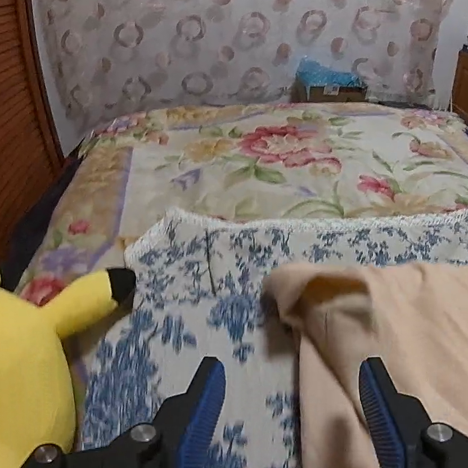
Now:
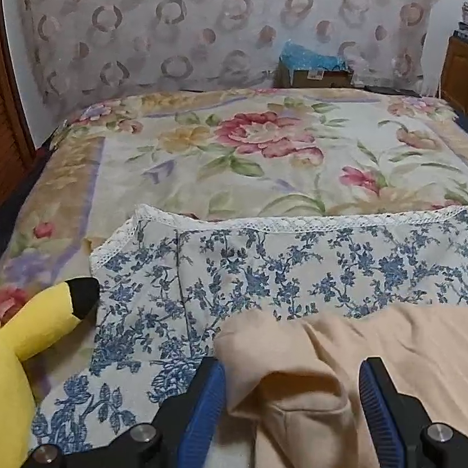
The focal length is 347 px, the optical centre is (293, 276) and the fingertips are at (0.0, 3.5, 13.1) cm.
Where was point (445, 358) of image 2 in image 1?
[451, 322]
